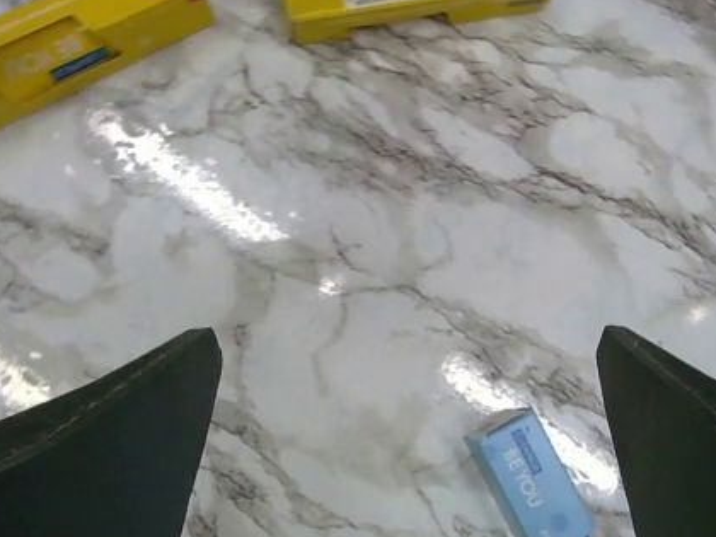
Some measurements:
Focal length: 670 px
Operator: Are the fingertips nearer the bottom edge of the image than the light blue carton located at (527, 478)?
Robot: No.
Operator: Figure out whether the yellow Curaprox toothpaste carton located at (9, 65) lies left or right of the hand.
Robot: To line up with the yellow Curaprox toothpaste carton located at (9, 65), the gripper must shift left.
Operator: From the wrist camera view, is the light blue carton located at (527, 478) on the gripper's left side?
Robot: No
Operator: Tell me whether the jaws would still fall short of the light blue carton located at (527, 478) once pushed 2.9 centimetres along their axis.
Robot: Yes
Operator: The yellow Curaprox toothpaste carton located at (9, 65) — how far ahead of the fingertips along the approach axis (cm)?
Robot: Looking down the gripper's axis, the fingertips are behind the yellow Curaprox toothpaste carton located at (9, 65) by 22.0 centimetres.
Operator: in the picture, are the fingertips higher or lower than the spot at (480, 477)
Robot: In the picture, the fingertips appear higher than the spot at (480, 477).
